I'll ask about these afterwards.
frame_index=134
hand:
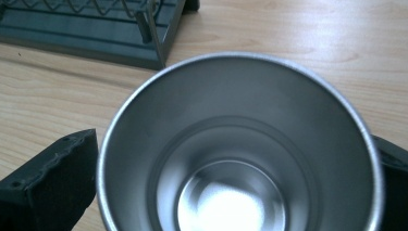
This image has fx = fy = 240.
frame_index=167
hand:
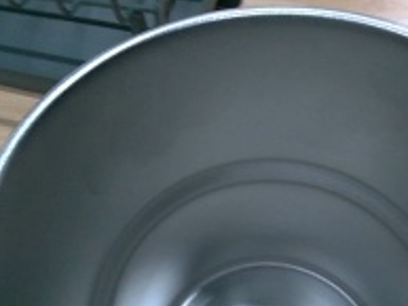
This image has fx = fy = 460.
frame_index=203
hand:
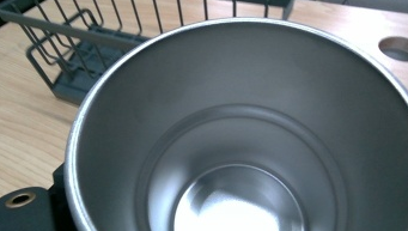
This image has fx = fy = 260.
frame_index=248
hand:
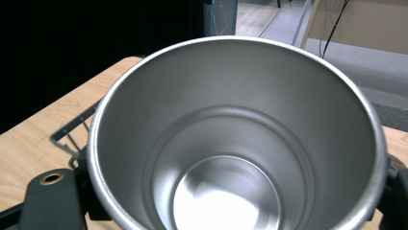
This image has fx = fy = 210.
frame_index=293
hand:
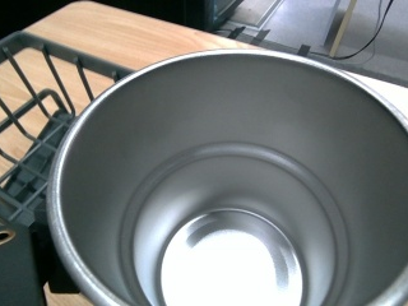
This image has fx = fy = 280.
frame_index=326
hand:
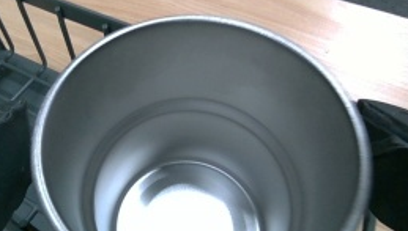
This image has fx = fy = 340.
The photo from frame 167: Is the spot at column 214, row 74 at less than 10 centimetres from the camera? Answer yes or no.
yes

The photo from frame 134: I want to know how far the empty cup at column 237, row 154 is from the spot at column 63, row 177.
Straight line: 6.8 centimetres.

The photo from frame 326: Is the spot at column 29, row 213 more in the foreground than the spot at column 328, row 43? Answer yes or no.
yes

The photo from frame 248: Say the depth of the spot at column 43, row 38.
It's roughly 89.0 centimetres from the lens.

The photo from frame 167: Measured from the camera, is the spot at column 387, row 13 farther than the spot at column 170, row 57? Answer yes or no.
yes

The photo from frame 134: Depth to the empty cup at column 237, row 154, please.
About 10.5 centimetres from the camera.

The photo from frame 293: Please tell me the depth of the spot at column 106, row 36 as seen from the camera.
Maybe 35.4 centimetres.

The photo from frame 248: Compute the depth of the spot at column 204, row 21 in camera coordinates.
It's about 134.5 centimetres away.

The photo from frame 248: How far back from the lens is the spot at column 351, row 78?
The depth is 157.8 centimetres.

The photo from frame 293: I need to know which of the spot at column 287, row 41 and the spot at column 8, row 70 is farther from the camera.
The spot at column 287, row 41 is more distant.

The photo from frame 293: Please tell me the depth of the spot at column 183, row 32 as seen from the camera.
Looks like 35.7 centimetres.

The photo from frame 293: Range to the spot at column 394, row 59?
Maybe 142.1 centimetres.

